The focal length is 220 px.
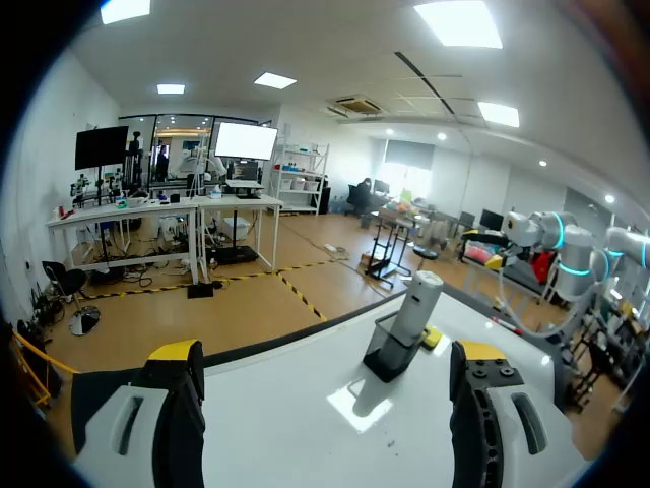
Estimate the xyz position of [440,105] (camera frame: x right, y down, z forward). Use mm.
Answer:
(1758, -2329, 2503)

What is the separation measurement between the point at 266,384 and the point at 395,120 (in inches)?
186.78

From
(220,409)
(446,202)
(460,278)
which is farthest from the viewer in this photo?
(446,202)

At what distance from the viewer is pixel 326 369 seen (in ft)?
1.098

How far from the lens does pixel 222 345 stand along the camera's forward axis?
3.829 ft

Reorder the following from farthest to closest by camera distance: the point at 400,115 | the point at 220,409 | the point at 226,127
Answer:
the point at 400,115 → the point at 226,127 → the point at 220,409

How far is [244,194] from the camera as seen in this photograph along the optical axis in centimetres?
197.2

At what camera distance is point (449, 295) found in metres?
0.682

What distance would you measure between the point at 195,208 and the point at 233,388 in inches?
62.96

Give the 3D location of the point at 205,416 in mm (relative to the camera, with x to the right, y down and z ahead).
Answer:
(-172, 228, 193)

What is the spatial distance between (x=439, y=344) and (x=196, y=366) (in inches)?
19.84

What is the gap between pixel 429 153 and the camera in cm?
443.0

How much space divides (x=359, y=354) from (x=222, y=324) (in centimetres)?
129.3

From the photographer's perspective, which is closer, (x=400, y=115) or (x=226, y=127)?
(x=226, y=127)

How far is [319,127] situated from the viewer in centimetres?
456.5

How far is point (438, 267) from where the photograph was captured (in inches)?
125.90

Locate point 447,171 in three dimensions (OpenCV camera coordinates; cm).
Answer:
(274.7, -187.4, 424.6)

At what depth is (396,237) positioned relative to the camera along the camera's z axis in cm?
285.0

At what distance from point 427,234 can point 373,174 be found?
2.977m

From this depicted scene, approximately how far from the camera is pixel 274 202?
74.51 inches

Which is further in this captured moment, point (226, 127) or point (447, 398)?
point (226, 127)

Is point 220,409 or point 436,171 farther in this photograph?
point 436,171

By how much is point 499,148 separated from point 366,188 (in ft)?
11.336
